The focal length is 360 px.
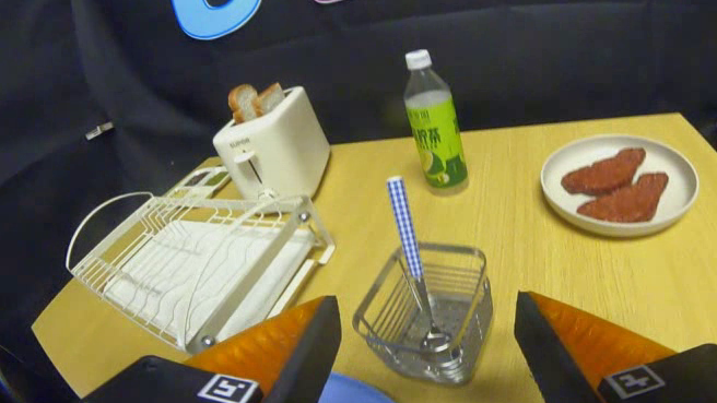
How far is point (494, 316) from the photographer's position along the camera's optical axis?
0.291 metres

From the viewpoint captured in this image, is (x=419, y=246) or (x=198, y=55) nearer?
(x=419, y=246)

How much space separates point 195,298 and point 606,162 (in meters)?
0.590

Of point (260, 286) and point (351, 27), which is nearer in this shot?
point (260, 286)

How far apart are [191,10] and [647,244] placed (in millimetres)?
997

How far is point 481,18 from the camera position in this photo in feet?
1.735

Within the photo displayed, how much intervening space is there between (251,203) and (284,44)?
16.85 inches

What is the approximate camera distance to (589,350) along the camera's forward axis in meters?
0.085

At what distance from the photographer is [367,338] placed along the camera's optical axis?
0.233 m

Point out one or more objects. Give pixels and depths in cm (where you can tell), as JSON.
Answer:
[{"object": "cream toaster", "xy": [272, 151], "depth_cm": 50.3}, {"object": "spoon", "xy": [411, 259], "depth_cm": 26.7}, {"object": "white dish rack", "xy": [202, 264], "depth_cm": 51.2}, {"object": "green drink bottle", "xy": [434, 129], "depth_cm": 40.8}, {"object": "clear wire basket", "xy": [430, 313]}, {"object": "wooden table", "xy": [703, 275], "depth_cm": 20.4}]

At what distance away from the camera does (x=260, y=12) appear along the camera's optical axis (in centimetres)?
64.4

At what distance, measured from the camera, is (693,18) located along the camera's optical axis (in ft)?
1.197

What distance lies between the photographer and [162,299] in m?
0.467

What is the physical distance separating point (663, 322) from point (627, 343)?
0.684 ft

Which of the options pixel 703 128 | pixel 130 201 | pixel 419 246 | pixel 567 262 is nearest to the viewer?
pixel 419 246

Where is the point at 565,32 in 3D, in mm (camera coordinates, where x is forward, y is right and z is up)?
(494, 363, 347)

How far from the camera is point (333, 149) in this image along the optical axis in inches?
28.26

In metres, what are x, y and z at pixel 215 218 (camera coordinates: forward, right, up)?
(0.619, -0.262, -0.042)
